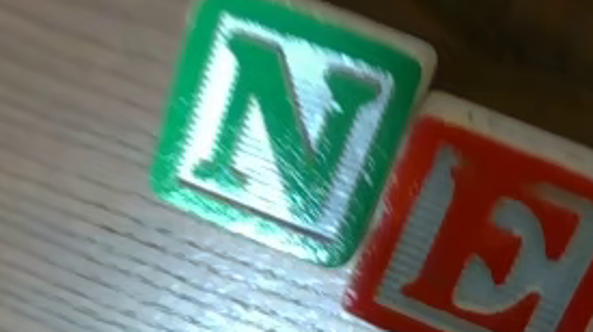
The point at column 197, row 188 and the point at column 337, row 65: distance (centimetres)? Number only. 2.4
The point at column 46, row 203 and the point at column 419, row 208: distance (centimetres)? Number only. 7.8
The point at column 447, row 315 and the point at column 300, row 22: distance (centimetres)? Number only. 4.1
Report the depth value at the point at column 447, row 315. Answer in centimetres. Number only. 8.8
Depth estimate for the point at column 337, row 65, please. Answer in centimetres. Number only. 8.6
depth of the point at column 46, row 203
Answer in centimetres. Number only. 13.3
